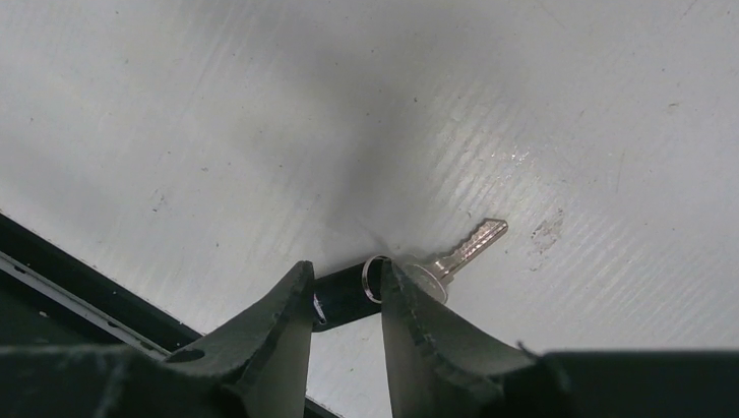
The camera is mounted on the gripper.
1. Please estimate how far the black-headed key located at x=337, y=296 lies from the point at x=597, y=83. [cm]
11.8
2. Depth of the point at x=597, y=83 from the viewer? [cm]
15.2
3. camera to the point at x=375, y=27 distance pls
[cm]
14.9
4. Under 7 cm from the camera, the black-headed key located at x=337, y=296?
No
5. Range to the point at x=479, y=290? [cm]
17.2
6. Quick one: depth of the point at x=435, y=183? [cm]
16.2
